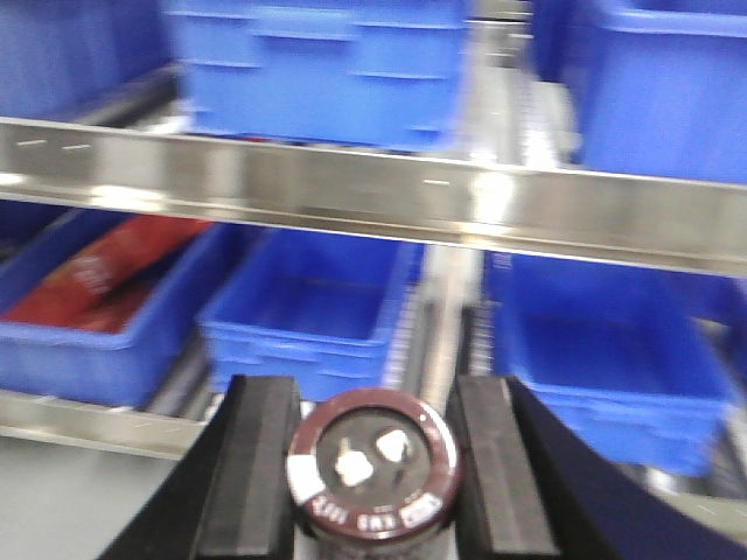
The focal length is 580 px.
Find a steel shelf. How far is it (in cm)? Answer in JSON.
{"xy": [349, 186], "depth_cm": 64.7}
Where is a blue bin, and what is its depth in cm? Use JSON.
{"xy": [307, 307], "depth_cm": 135.4}
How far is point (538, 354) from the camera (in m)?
1.206
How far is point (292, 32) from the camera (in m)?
0.597
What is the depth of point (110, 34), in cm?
75.6
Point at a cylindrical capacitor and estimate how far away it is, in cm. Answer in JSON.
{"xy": [370, 466], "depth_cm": 10.2}
